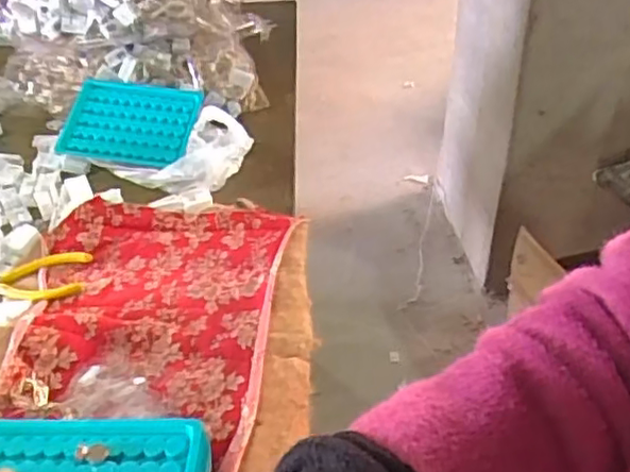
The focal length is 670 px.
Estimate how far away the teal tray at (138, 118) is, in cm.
67.8
